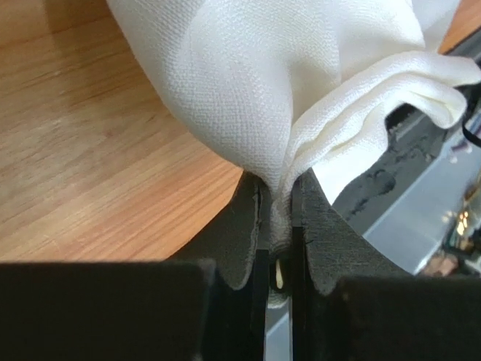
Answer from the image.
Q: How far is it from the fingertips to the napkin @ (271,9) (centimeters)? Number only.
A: 5
